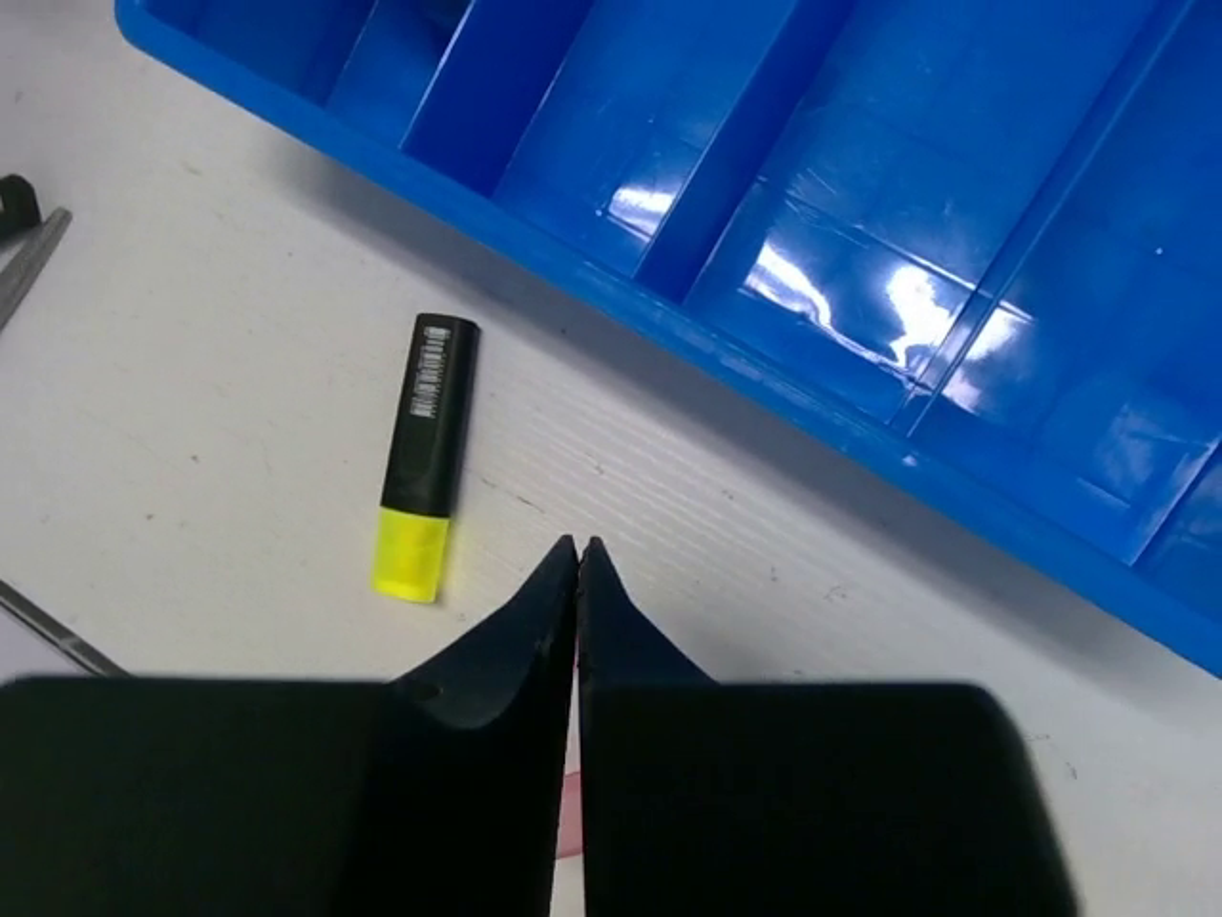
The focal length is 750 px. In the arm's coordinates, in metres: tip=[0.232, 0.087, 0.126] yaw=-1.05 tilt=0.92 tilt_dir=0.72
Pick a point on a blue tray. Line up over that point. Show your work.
Blue tray: at (923, 220)
Spot straight below the gripper: (675, 520)
Error right in the image ≈ 0.079 m
Error up in the image ≈ 0.095 m
Image right, in the arm's axes = (cos(yaw), sin(yaw)) = (cos(-1.05), sin(-1.05)) = (0.498, -0.867)
Image up, in the arm's axes = (-sin(yaw), cos(yaw)) = (0.867, 0.498)
Move = error right × image right + error up × image up = 0.079 × (0.498, -0.867) + 0.095 × (0.867, 0.498) = (0.122, -0.021) m
New position = tip + move = (0.232, 0.087) + (0.122, -0.021) = (0.354, 0.066) m
Distance to move = √(0.122² + (-0.021)²) = 0.124 m
Already lined up (within 0.02 m)? 0.124 ≥ 0.02, so no
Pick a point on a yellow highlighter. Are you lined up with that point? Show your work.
Yellow highlighter: at (440, 383)
Spot straight below the gripper: (675, 520)
Error right in the image ≈ -0.083 m
Error up in the image ≈ 0.048 m
Image right, in the arm's axes = (cos(yaw), sin(yaw)) = (cos(-1.05), sin(-1.05)) = (0.498, -0.867)
Image up, in the arm's axes = (-sin(yaw), cos(yaw)) = (0.867, 0.498)
Move = error right × image right + error up × image up = -0.083 × (0.498, -0.867) + 0.048 × (0.867, 0.498) = (0.000, 0.096) m
New position = tip + move = (0.232, 0.087) + (0.000, 0.096) = (0.232, 0.183) m
Distance to move = √(0.000² + 0.096²) = 0.096 m
Lined up (within 0.02 m)? 0.096 ≥ 0.02, so no
